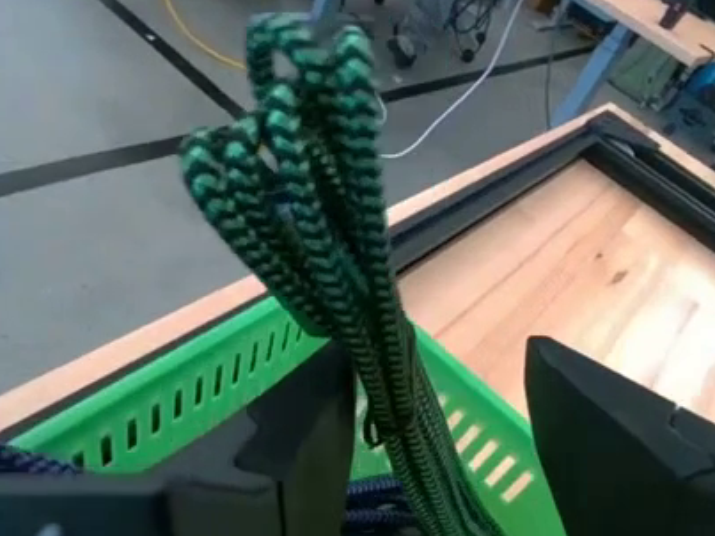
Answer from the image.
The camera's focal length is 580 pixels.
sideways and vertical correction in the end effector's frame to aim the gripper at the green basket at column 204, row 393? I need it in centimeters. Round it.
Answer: 6 to the left, then 4 down
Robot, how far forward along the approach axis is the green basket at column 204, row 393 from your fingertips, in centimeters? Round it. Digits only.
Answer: 5
